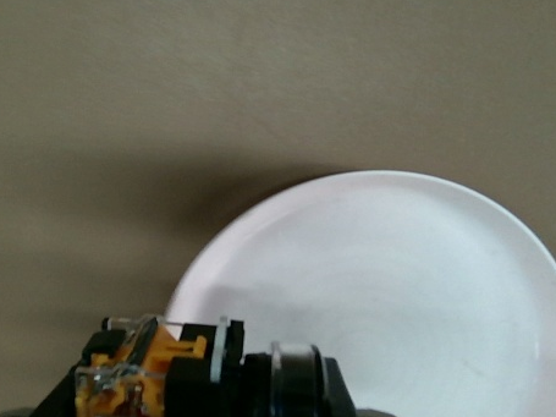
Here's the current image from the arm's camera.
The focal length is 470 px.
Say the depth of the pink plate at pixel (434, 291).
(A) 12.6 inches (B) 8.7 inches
B
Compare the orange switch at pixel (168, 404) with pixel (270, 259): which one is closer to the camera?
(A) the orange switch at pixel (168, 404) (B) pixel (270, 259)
A
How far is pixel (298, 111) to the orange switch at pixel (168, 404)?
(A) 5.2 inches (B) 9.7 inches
A
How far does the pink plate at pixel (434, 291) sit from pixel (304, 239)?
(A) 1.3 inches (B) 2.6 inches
B
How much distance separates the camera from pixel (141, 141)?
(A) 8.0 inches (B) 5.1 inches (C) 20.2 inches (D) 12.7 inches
A
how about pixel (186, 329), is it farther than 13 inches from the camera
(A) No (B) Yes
A
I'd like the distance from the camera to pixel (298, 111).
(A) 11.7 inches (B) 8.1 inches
B
